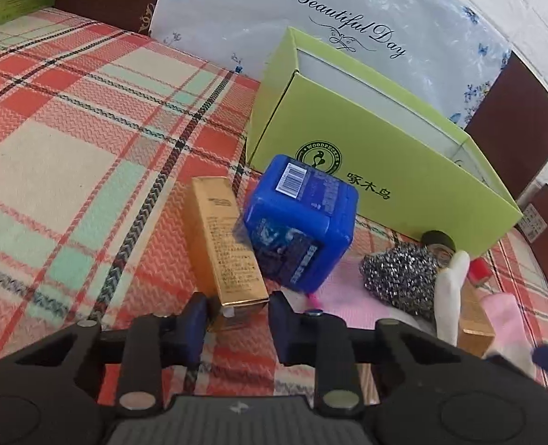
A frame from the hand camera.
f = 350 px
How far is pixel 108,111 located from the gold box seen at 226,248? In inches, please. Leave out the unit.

6.6

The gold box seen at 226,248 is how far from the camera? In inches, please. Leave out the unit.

6.3

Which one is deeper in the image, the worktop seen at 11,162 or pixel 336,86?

pixel 336,86

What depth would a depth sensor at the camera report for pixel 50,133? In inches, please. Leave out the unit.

7.7

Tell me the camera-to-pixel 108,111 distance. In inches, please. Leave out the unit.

9.5

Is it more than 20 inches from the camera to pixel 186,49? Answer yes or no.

No

